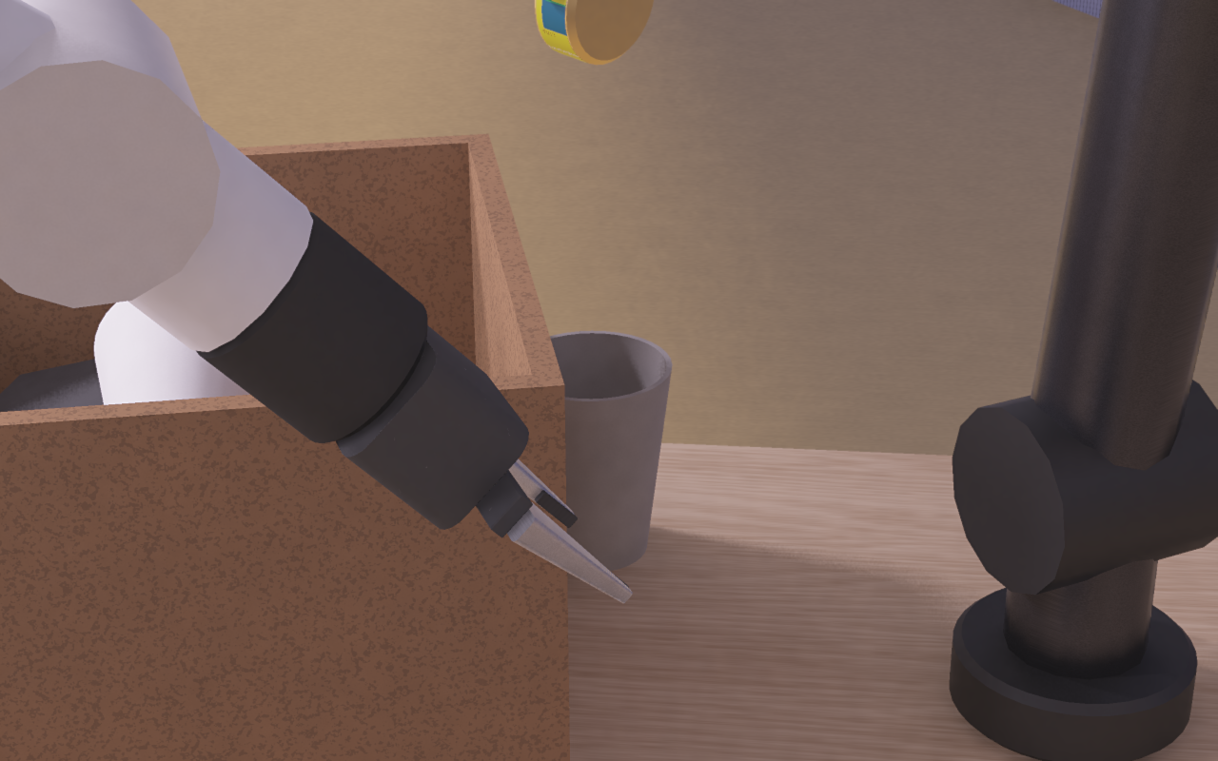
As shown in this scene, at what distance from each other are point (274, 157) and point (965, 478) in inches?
15.31

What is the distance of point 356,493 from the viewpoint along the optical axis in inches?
35.15

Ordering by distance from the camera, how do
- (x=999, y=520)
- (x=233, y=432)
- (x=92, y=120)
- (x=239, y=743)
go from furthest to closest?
(x=999, y=520)
(x=239, y=743)
(x=233, y=432)
(x=92, y=120)

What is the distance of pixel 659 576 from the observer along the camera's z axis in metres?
1.172

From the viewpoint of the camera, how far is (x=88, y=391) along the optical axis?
1065 millimetres

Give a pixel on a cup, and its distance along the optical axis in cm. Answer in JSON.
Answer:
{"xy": [612, 439], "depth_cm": 113.0}

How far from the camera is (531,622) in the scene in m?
0.933

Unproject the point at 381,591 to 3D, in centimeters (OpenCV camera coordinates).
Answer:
(-9.5, 8.8, 91.5)

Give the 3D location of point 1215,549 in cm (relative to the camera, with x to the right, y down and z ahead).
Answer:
(33.1, 9.2, 119.5)

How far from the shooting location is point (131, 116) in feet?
2.024

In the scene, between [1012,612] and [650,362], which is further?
[650,362]

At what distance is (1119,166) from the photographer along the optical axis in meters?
0.899

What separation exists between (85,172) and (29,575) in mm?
313

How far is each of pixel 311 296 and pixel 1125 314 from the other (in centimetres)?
40.3

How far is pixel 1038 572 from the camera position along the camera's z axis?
0.982 m

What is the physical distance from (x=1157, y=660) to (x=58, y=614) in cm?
50.6

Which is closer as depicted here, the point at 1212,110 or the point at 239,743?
the point at 1212,110

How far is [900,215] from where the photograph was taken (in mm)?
3406
